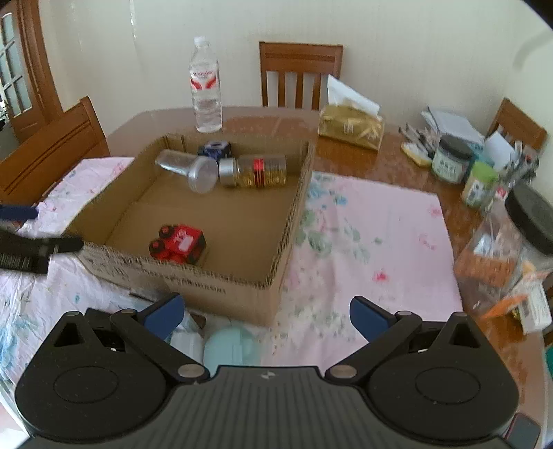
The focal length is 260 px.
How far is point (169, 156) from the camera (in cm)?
35.4
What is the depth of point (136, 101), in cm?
132.2
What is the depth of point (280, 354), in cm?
22.5
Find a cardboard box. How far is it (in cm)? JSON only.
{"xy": [248, 226], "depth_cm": 31.8}
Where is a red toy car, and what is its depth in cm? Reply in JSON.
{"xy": [181, 244], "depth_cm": 26.4}
